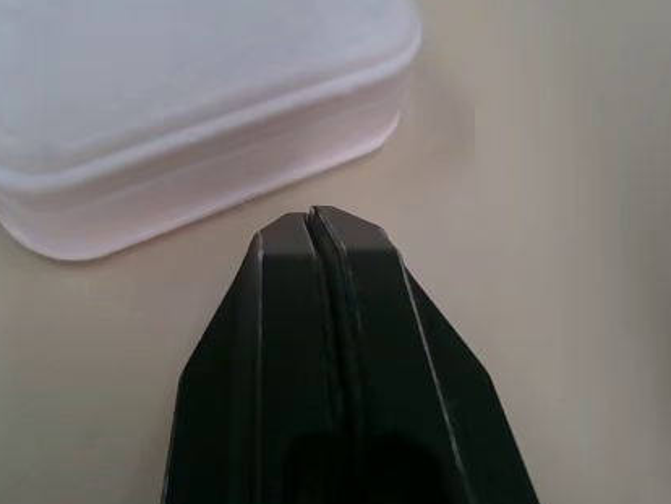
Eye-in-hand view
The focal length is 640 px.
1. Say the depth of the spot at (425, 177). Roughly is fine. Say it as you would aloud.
five inches
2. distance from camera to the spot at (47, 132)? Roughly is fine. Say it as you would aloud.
three inches
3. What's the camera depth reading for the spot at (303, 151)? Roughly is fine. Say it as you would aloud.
four inches
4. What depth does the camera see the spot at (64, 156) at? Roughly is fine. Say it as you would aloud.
three inches
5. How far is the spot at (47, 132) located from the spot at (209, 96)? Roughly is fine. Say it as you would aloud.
one inch
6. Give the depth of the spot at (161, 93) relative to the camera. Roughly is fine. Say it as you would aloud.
three inches
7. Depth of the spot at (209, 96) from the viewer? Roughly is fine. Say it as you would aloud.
four inches
